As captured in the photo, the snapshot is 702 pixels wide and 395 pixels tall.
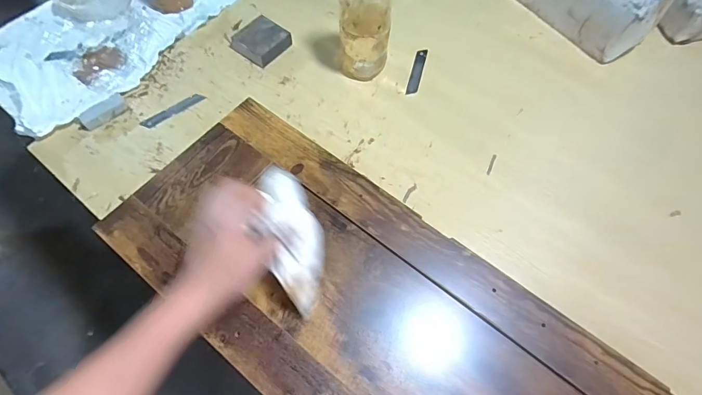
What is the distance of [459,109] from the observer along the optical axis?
1.992ft

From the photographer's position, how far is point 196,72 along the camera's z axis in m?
0.636

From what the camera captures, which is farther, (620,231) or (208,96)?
(208,96)

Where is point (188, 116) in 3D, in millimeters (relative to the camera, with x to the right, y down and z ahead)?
(-246, -123, 601)

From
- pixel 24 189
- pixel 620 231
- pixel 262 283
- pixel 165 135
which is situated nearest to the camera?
pixel 262 283

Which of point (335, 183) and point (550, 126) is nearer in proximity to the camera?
point (335, 183)

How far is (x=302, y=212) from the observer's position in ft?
1.416

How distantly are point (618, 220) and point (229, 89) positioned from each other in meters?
0.585

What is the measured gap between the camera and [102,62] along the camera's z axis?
666 mm

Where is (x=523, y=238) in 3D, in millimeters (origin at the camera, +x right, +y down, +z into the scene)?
(226, 54, 520)

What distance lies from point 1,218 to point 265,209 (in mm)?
1649

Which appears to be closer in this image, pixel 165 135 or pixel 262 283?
pixel 262 283

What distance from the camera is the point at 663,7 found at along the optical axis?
1.901 feet

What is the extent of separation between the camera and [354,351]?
1.459 ft

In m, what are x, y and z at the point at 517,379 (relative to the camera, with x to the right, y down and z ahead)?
(0.183, 0.200, 0.436)

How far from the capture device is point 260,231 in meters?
0.407

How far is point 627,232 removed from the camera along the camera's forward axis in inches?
20.59

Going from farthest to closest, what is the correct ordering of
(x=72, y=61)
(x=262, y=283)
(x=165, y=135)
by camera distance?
(x=72, y=61) > (x=165, y=135) > (x=262, y=283)

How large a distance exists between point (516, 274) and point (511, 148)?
0.184 meters

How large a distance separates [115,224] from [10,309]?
1243 mm

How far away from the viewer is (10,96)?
0.625 m

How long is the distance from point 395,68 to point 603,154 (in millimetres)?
336

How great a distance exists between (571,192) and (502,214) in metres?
0.105
